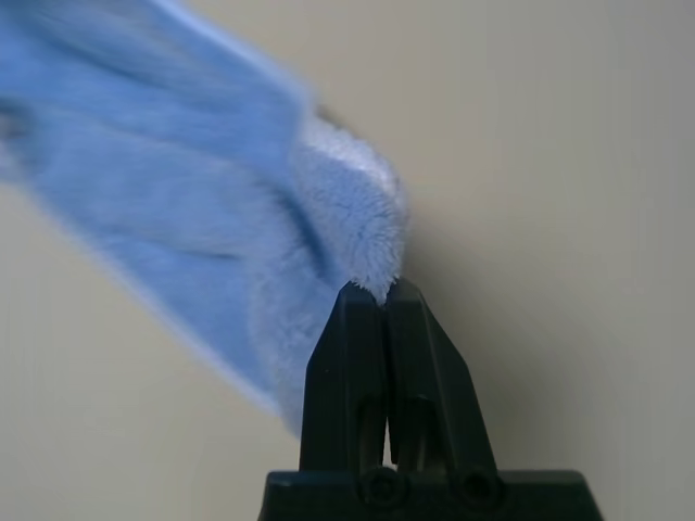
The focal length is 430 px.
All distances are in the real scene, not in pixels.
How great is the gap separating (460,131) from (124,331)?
0.220 meters

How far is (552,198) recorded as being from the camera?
0.237 meters

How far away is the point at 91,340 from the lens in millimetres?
241

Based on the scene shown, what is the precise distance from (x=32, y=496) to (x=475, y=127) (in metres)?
0.322

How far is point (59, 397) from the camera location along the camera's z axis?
23.9 centimetres

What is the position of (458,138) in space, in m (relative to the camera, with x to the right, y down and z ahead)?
(0.065, -0.068, 0.237)

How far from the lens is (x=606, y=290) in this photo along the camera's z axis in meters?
0.236

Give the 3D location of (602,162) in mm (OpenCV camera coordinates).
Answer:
(147, -55, 239)

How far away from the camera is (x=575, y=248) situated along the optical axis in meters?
0.237

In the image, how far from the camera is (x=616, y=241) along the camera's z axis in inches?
9.34

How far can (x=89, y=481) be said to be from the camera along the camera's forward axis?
0.238 meters

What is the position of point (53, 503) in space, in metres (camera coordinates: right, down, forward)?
(-0.161, 0.136, 0.236)

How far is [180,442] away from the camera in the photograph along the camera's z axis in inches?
9.45

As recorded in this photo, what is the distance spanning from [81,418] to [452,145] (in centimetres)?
25.8

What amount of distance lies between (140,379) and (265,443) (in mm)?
79

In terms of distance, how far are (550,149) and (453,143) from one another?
0.055 metres

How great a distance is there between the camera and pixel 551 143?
238 mm

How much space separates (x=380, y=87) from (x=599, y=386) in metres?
0.206
